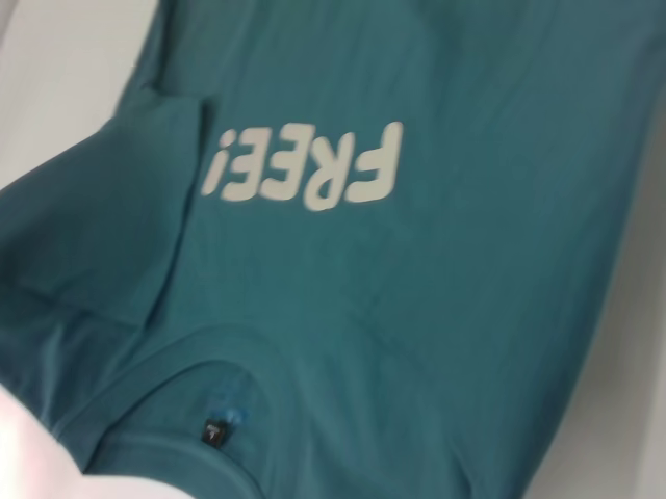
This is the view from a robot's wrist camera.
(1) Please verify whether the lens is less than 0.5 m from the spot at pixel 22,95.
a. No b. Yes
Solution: a.
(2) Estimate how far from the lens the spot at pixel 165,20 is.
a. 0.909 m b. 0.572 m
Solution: b.
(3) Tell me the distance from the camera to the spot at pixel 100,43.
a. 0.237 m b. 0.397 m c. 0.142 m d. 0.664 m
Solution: d.
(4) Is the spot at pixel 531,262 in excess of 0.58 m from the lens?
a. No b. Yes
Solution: a.
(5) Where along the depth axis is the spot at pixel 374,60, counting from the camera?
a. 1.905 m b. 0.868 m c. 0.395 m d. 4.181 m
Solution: c.
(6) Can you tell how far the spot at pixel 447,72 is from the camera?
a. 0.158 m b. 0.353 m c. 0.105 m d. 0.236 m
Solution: b.
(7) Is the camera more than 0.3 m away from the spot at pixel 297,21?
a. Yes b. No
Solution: a.
